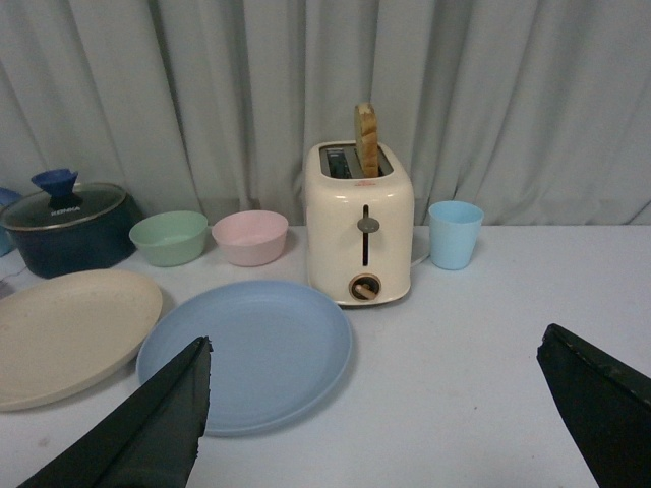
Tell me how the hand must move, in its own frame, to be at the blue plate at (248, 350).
Left 9.6 centimetres, down 25.8 centimetres, forward 26.2 centimetres.
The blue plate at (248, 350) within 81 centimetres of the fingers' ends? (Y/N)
Y.
